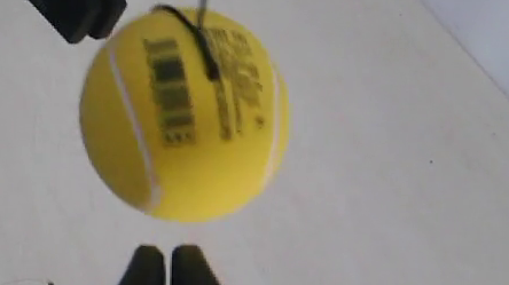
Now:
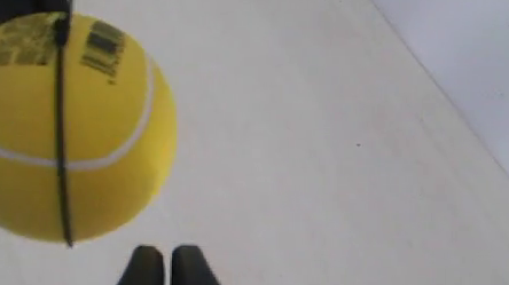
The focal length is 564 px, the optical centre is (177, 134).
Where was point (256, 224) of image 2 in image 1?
[330, 246]
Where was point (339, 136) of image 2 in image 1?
[409, 154]
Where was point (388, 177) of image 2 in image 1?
[463, 194]
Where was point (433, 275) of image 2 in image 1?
out of view
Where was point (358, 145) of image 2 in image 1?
[429, 162]
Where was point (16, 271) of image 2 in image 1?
out of view
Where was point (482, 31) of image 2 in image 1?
out of view
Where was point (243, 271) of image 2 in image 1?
out of view
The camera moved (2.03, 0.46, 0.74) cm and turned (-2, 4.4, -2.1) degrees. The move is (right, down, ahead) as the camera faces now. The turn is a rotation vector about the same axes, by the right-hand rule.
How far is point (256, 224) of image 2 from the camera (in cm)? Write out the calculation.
Match in image 1: (330, 246)
Lens distortion: small
Corrected for the turn = (330, 246) rotated by (2, -4.4, 2.1) degrees = (280, 229)
Disparity in x = 280 - 256 = 24 px
Pixels from centre = 280 - 177 = 103 px
Depth = (focal length * move right - pixels from centre * move ahead) / disparity = (564 * 2.03 - 103 * 0.74) / 24 = (1144.92 - 76.22) / 24 = 1068.7 / 24 = 44.5 cm
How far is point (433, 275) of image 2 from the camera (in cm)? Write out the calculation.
Match in image 1: out of view, so can't triangulate
Depth ~ 47.0 cm
